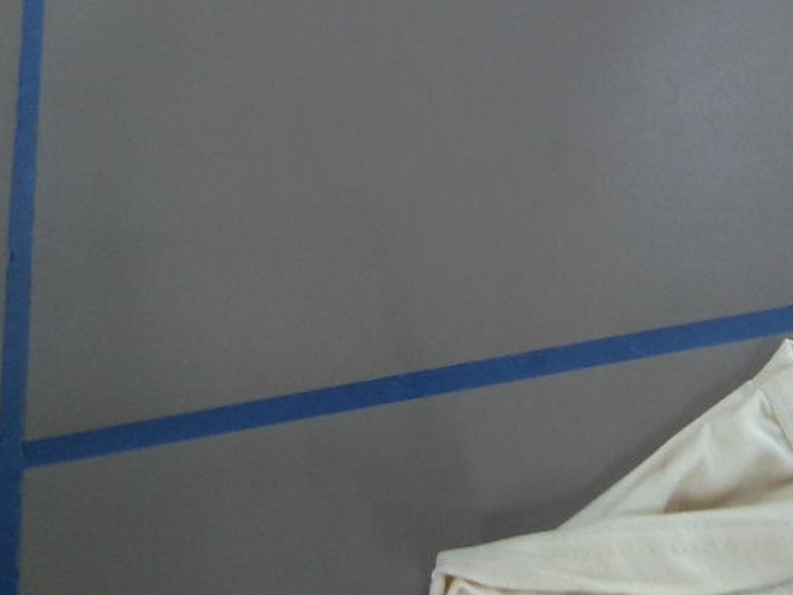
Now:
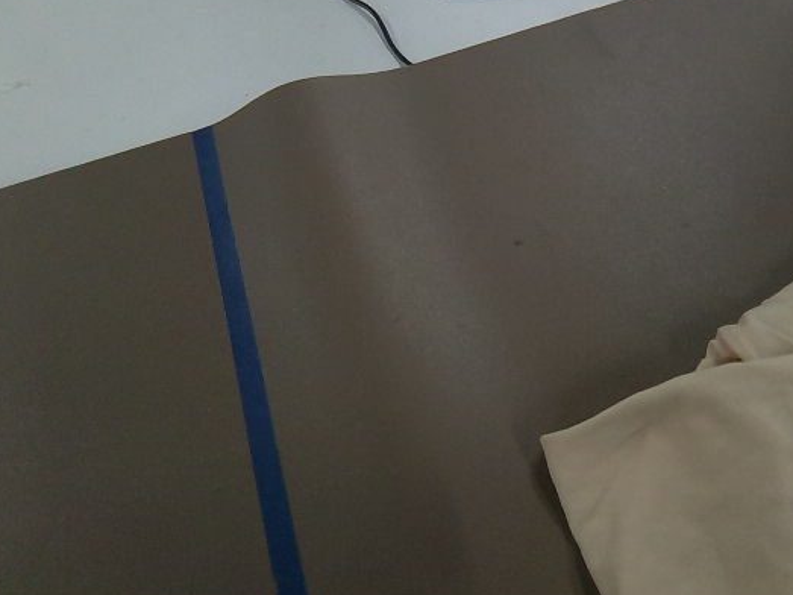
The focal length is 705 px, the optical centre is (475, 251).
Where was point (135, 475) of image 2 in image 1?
out of view
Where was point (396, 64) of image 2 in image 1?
out of view
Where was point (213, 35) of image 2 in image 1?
out of view
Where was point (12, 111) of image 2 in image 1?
out of view
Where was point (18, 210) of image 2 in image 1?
out of view
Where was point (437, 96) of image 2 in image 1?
out of view
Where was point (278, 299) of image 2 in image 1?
out of view
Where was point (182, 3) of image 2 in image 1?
out of view
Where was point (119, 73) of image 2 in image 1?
out of view
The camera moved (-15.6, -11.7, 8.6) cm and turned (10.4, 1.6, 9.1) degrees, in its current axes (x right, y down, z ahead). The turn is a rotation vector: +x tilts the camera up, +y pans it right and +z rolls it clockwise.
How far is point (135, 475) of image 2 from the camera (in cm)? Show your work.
Same point in image 1: out of view, so can't triangulate
Estimated depth ≈ 26.2 cm
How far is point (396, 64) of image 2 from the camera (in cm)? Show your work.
Same point in image 1: out of view, so can't triangulate
Estimated depth ≈ 50.6 cm
